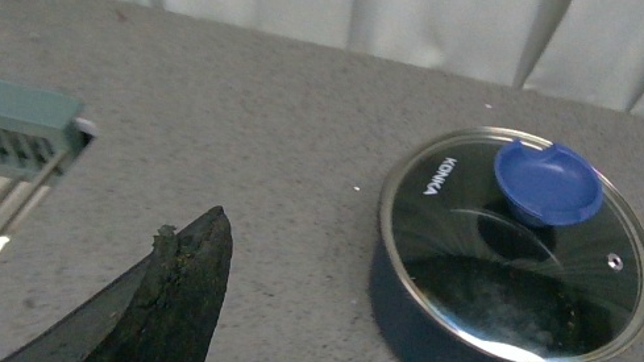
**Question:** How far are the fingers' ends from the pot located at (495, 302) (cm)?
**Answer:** 19.6

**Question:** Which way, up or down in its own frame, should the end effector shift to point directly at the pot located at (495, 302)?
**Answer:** down

